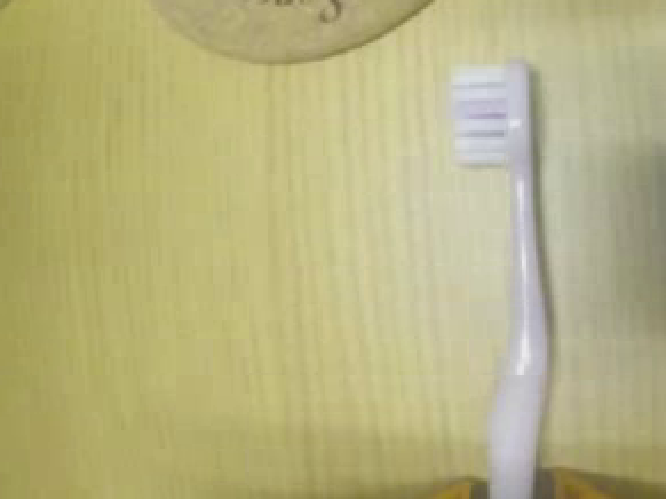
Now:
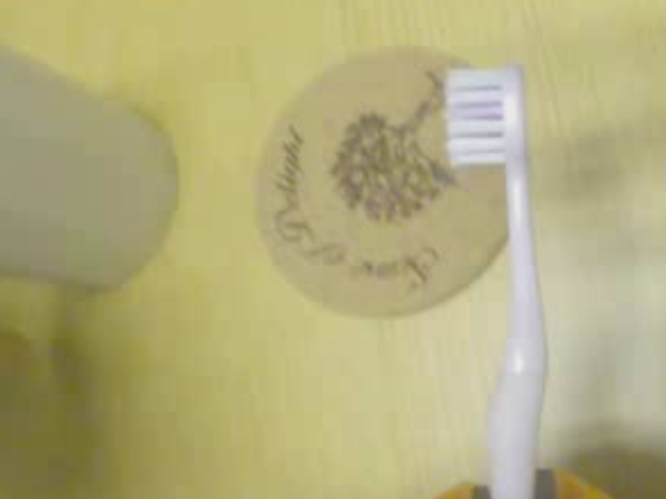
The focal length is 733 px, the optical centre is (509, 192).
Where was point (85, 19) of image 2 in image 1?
out of view
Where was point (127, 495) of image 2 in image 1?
out of view
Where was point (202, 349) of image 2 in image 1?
[48, 102]
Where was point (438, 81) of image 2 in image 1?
out of view
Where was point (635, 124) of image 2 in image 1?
out of view
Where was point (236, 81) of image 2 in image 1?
out of view
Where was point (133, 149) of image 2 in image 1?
out of view
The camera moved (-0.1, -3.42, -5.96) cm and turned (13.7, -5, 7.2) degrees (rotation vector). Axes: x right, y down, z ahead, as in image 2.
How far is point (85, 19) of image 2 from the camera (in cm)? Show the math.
Match in image 1: out of view, so can't triangulate
Depth by eye ≈ 31.8 cm
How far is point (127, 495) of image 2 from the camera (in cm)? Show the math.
Match in image 1: out of view, so can't triangulate
Depth by eye ≈ 23.2 cm
